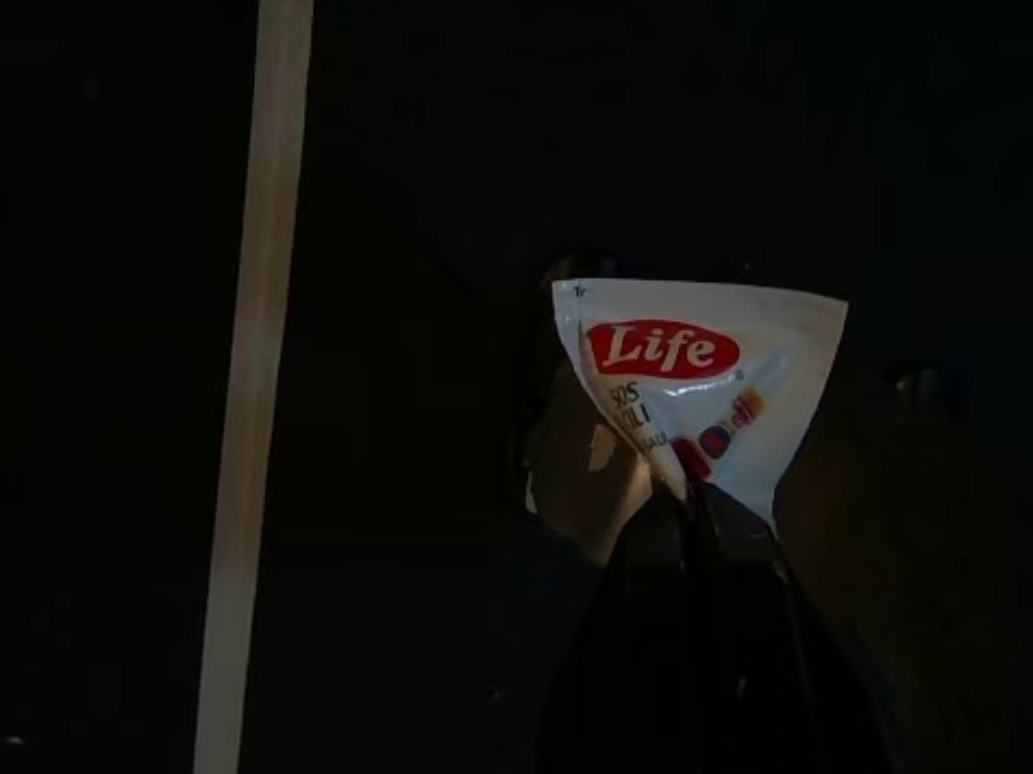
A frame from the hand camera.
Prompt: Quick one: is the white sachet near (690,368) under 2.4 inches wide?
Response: Yes.

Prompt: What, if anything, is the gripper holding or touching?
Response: A white sachet

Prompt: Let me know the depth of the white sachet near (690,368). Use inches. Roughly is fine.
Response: ~5 inches.

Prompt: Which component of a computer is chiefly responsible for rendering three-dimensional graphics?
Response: The graphics processing unit

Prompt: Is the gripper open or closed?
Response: The gripper appears to be closed on an item.

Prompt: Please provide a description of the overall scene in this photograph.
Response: The photograph shows a very dark scene in which most of the background is difficult to discern. A white sachet bearing a red oval logo with the word "Life" is visible to the right of centre, above a dark gripper. A long, pale, narrow strip runs almost vertically along the left side.

